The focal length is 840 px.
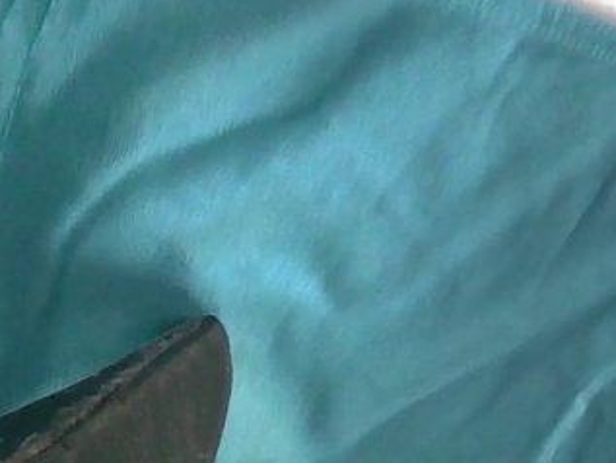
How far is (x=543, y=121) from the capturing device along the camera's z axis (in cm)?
18.4

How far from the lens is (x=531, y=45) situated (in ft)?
0.563

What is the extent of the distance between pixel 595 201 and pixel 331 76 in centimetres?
9.4

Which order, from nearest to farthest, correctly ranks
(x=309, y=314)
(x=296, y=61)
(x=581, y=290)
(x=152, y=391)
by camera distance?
(x=152, y=391) → (x=296, y=61) → (x=309, y=314) → (x=581, y=290)

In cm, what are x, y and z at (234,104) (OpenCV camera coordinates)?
(-1.1, -2.1, 14.1)

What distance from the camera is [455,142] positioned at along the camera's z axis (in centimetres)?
17.2

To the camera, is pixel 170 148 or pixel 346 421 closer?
pixel 170 148

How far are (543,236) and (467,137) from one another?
4.4 centimetres

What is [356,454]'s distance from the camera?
198mm

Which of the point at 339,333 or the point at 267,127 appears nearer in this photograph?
the point at 267,127

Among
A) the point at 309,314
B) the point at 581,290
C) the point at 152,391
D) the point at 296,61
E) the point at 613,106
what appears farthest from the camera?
the point at 581,290

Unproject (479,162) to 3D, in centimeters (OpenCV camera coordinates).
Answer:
(3.7, -1.5, 17.8)

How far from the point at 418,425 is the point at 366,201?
0.070 metres

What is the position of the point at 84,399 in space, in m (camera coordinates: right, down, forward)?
(-0.028, 0.022, 0.114)

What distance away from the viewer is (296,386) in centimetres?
17.8

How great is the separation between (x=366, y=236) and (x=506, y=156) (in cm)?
3.9

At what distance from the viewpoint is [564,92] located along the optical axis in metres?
0.184

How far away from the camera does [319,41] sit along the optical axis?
145 mm

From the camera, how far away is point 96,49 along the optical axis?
0.415ft

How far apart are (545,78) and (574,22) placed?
0.014 metres

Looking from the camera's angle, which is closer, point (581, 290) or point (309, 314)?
point (309, 314)

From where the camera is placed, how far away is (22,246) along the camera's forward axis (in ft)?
0.442
